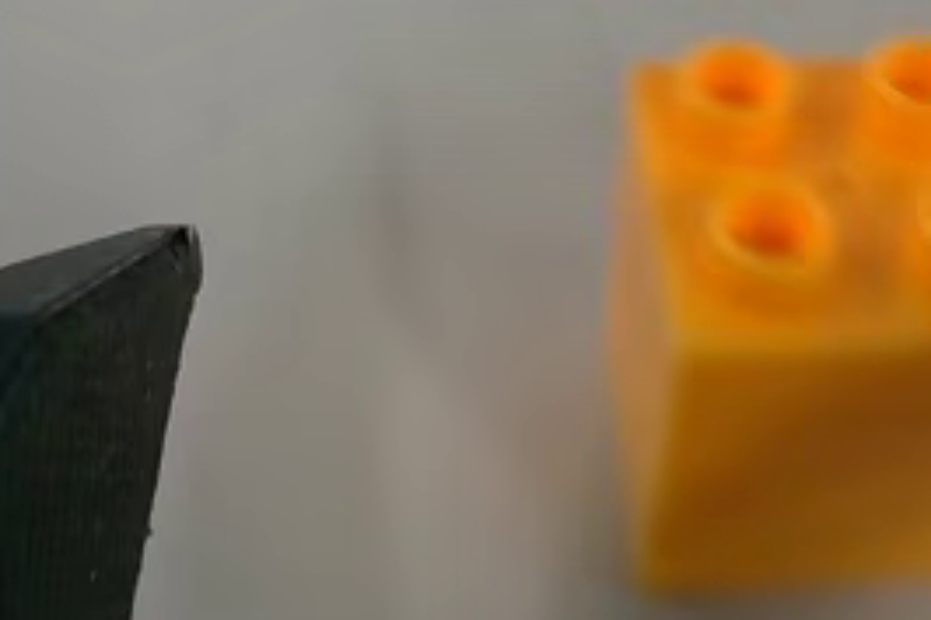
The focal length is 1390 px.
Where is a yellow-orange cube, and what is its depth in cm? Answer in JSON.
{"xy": [831, 313], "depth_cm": 9.8}
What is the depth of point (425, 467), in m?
0.124
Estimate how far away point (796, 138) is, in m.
0.113
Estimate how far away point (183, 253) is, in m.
0.100
